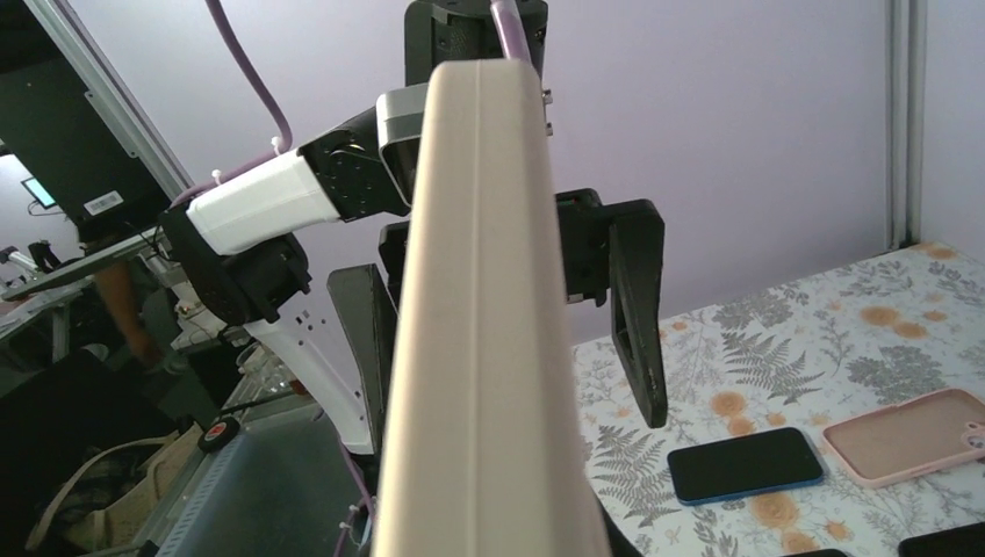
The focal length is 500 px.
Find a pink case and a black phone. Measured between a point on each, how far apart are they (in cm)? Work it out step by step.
Pink case: pixel (914, 438), depth ≈ 50.0 cm
Black phone: pixel (761, 463), depth ≈ 53.3 cm
Difference in the image plane ≈ 14.3 cm
Depth difference = 53.3 - 50.0 = 3.3 cm
Total distance = √(difference in the image plane² + depth difference²) = √(14.3² + 3.3²) = 14.7 cm
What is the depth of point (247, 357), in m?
1.222
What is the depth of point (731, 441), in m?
0.569
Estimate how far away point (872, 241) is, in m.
0.789
